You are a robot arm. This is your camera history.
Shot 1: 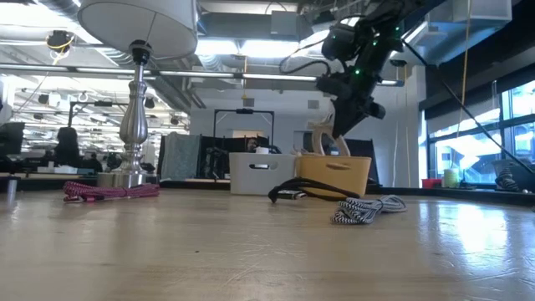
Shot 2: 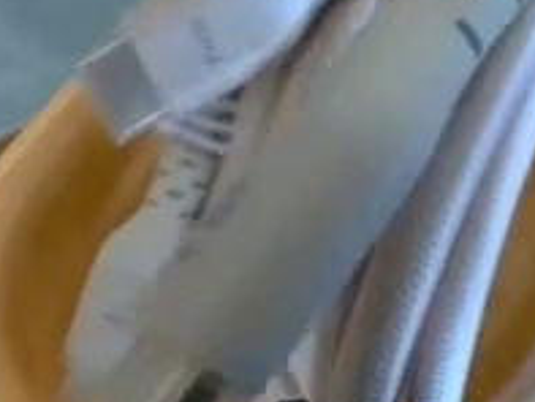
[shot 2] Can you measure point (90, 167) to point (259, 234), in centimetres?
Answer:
6.7
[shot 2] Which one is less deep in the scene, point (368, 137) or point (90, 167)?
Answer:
point (368, 137)
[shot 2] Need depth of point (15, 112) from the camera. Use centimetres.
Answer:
24.6
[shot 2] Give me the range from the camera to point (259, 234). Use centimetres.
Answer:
10.4
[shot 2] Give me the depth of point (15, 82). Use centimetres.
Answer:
24.8
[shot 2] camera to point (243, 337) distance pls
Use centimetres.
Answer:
10.2
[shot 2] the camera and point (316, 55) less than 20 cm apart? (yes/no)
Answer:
yes
